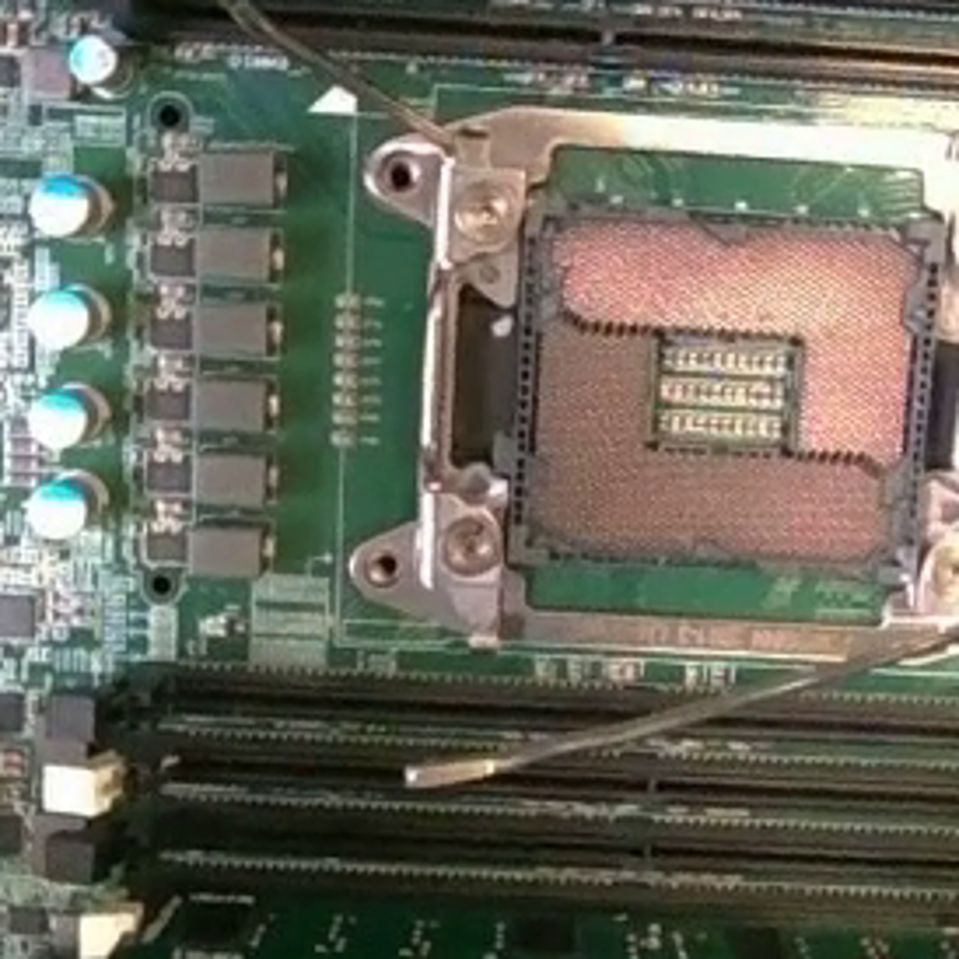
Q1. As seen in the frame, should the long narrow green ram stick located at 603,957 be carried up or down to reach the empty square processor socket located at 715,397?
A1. up

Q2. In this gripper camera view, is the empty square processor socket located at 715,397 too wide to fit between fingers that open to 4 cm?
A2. yes

